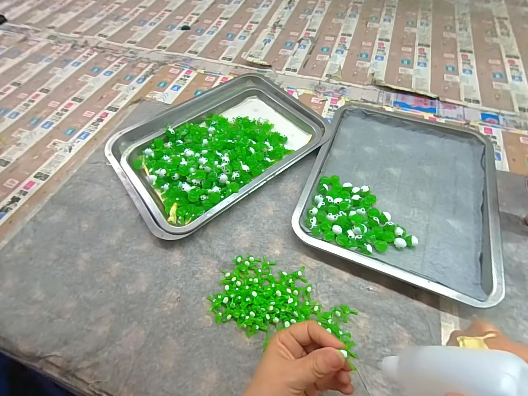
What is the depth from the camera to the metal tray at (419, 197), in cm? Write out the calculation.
Edges: (292, 215), (504, 295)
Actual size parallel to the image plane ≈ 36.4 cm
Size in the image = √((504 - 292)² + (295 - 215)²) = 227 px
Focal length ≈ 240 px
Depth = focal length × actual size / size in the image = 240 × 36.4 / 227 = 38.5 cm
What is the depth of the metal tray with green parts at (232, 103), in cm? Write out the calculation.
Edges: (148, 228), (319, 115)
Actual size parallel to the image plane ≈ 37.5 cm
Size in the image = √((319 - 148)² + (228 - 115)²) = 205 px
Depth = focal length × actual size / size in the image = 240 × 37.5 / 205 = 43.9 cm
